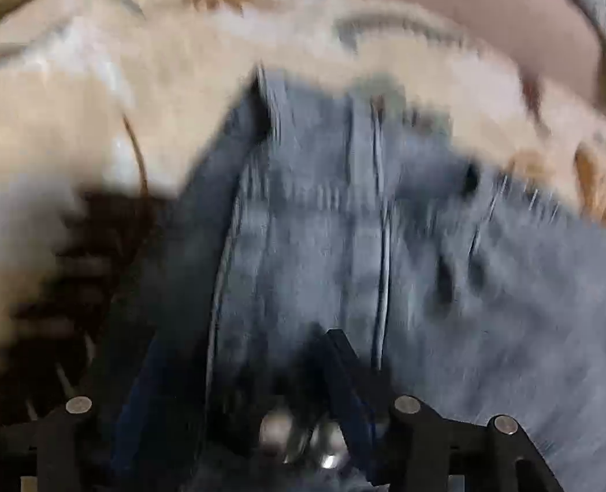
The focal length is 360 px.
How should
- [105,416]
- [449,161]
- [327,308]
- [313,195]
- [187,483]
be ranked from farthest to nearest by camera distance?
[449,161]
[313,195]
[327,308]
[187,483]
[105,416]

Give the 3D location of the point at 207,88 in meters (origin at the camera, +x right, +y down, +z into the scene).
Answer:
(-0.051, -0.090, 0.181)

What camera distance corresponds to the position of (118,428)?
0.207 feet

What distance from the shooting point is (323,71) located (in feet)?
0.70

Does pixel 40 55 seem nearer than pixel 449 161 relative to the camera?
Yes

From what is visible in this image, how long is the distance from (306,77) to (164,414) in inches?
7.87

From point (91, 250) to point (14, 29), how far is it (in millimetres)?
224

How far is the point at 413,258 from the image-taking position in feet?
0.46

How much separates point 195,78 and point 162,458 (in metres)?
0.19

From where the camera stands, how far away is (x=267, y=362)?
0.11 m

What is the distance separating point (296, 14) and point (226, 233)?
216mm

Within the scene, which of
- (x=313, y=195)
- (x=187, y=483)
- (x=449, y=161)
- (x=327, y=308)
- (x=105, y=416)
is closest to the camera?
(x=105, y=416)

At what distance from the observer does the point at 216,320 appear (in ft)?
0.37

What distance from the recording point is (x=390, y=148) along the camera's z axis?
6.75 inches

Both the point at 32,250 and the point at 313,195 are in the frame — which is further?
the point at 313,195

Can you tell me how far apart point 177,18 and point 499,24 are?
16.02 inches

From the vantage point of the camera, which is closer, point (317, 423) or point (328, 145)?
point (317, 423)

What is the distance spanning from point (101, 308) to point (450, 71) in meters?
0.31

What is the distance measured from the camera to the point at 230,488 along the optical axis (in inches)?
3.57

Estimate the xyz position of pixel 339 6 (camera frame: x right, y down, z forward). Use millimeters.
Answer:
(43, -215, 269)

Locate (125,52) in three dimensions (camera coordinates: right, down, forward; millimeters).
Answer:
(-87, -101, 147)

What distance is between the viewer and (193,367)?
107 mm

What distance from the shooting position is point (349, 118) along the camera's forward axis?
178mm
